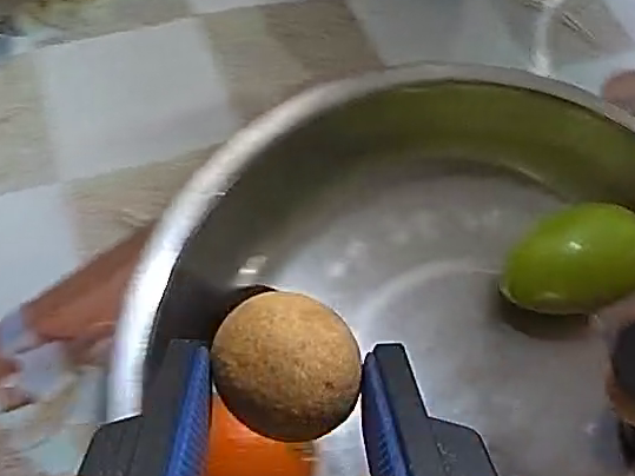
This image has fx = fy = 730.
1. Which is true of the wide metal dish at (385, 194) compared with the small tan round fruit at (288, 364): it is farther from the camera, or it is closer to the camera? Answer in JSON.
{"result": "farther"}
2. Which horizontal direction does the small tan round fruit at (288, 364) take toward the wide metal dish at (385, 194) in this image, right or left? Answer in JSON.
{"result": "right"}
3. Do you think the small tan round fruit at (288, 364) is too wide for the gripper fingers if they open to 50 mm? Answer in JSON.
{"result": false}
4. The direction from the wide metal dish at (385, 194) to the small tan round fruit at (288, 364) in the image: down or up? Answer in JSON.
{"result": "down"}
